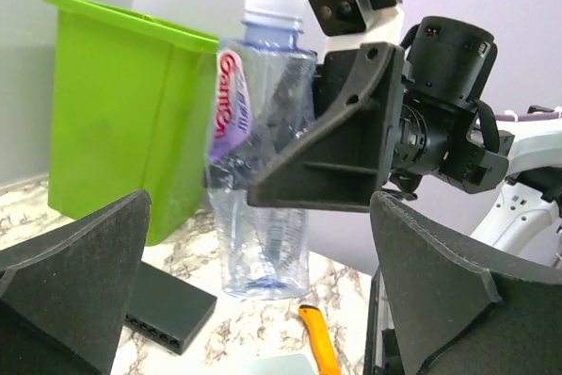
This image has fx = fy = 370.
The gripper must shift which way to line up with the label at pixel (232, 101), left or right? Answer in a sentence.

Relative to the gripper, the label at pixel (232, 101) is on the left.

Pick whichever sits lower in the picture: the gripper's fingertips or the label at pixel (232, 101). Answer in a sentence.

The gripper's fingertips are lower in the picture.

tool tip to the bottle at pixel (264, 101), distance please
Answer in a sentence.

The separation between the fingertips and the bottle at pixel (264, 101) measures 3 inches.

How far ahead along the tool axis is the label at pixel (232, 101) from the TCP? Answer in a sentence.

Measured along the approach axis, the fingertips are short of the label at pixel (232, 101) by 3 inches.

